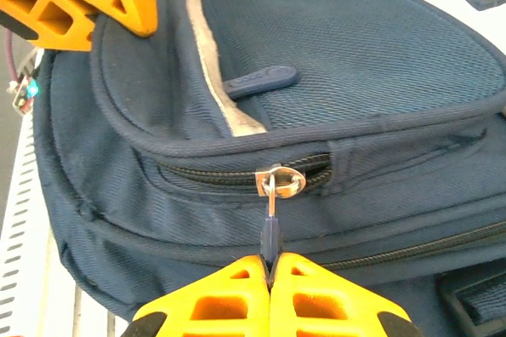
Q1. Is 30mm of forward travel enough to carry the fingertips beyond the point where they line up with the silver slider seen at (279,180)? Write 1 for yes and 0 for no.
A1. 1

Q2. Moving right, would the zip track seen at (213,177) be retreating from the gripper? Write 1 for yes and 0 for no.
A2. 0

Q3. Relative to the silver slider seen at (279,180), how far left/right, up/down and forward/back is the zip track seen at (213,177), using the camera's directions? [millimeters]
A3. 21mm to the left, then 1mm up, then 5mm forward

